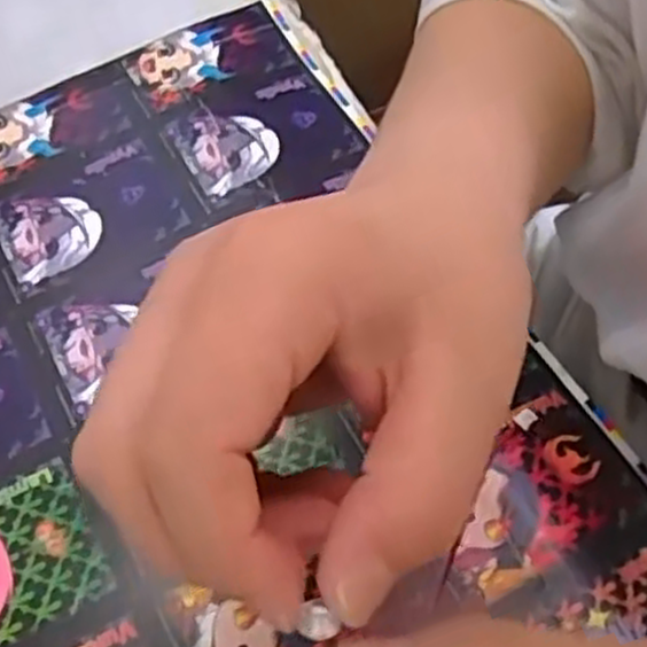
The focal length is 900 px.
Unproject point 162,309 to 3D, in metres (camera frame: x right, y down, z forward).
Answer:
(-0.033, -0.003, 0.180)

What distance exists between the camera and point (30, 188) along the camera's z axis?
1.332ft

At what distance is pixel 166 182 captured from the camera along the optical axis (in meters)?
0.405

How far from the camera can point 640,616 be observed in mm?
310

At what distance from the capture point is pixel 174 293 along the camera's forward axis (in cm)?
18.0

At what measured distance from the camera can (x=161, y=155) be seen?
0.414 m

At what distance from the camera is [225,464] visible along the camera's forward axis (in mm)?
161

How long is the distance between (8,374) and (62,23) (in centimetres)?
21.8

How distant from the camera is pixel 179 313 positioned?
0.176 m

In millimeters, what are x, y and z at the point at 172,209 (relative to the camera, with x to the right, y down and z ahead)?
(-69, -52, 400)

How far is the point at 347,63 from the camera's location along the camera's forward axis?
684 millimetres

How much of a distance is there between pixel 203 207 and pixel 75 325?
0.079 m

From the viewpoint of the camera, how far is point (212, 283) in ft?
0.569

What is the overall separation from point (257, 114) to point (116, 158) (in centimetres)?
7.1

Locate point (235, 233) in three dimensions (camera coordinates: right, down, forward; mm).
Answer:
(-18, -18, 180)
